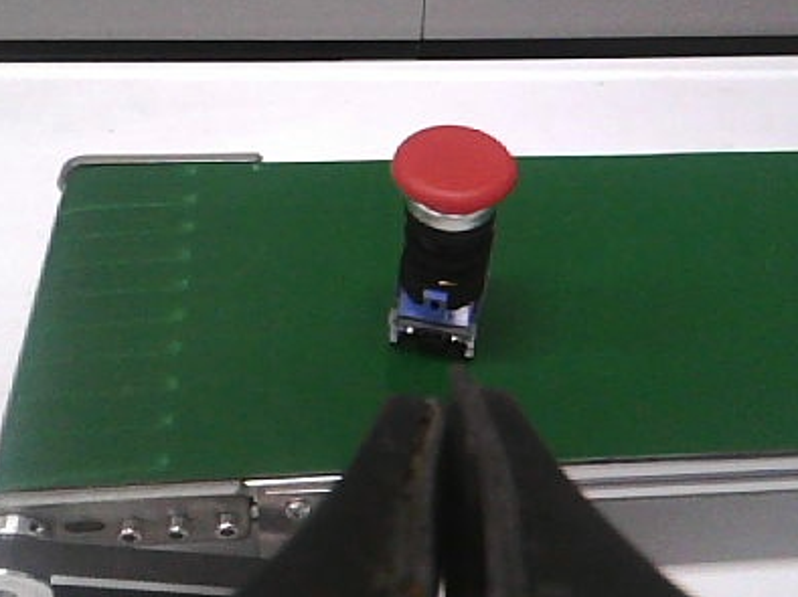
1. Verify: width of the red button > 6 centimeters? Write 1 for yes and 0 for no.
0
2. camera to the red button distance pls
I'd say 29.5 centimeters.
